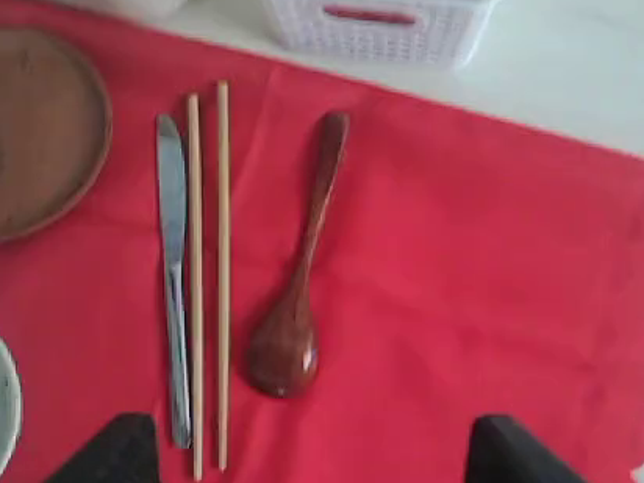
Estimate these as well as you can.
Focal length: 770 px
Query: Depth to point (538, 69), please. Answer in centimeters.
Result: 48.6 centimeters.
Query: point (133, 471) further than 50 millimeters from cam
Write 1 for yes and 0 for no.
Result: 1
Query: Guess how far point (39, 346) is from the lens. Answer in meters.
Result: 0.453 meters.
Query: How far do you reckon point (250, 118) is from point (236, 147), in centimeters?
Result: 2.1 centimeters.
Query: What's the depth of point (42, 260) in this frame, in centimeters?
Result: 46.7 centimeters.
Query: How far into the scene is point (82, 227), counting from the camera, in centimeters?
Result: 47.2 centimeters.
